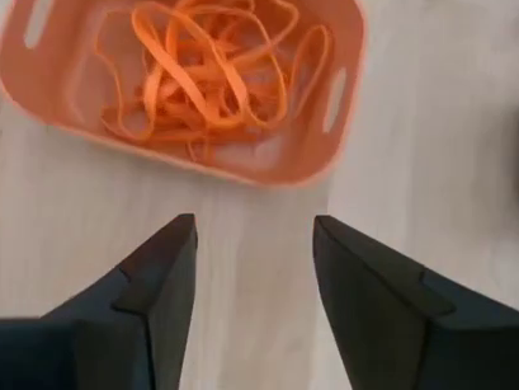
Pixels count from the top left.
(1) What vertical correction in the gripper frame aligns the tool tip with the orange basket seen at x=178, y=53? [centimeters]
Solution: up by 3.4 centimeters
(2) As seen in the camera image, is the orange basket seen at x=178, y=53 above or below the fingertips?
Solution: above
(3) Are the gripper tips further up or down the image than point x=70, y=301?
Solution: up
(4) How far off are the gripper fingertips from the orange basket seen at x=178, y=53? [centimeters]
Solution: 13.3 centimeters
